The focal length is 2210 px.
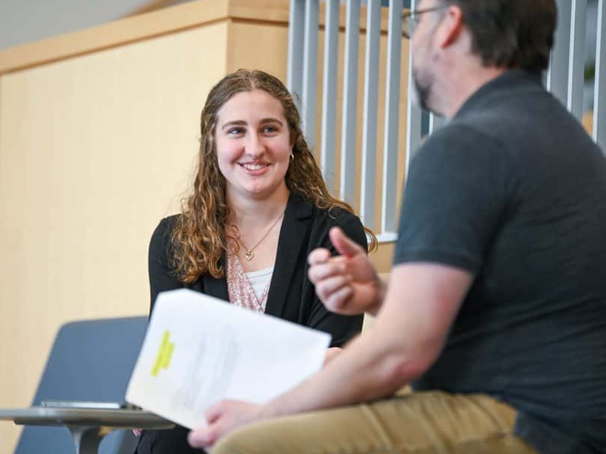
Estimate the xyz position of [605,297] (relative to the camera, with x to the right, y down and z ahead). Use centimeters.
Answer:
(36, 8, 266)

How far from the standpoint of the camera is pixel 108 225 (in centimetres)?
754

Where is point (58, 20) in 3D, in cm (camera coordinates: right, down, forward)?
(-141, -120, 1279)

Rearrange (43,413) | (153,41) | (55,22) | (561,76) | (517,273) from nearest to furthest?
(517,273), (43,413), (561,76), (153,41), (55,22)

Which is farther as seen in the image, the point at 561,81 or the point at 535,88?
the point at 561,81

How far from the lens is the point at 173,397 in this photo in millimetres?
2829

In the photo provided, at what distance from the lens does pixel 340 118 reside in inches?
279

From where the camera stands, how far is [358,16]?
6910 millimetres

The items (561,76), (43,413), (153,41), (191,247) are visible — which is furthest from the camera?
(153,41)

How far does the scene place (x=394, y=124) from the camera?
6725 mm

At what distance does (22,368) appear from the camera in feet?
25.7

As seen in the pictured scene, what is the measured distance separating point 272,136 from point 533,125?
2.31 metres

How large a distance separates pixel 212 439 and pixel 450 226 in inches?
16.3

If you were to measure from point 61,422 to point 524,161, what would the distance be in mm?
1439

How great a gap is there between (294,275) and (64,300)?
309 centimetres

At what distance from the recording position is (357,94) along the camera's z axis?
6973mm

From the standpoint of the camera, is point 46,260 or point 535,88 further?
point 46,260

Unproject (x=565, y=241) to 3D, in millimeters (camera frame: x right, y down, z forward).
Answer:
(314, 17, 2646)

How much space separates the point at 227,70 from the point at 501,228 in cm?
424

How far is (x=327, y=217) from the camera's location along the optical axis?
491cm

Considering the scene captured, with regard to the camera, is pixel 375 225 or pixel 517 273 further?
pixel 375 225

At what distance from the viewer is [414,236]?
2.59 metres

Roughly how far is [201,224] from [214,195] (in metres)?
0.22
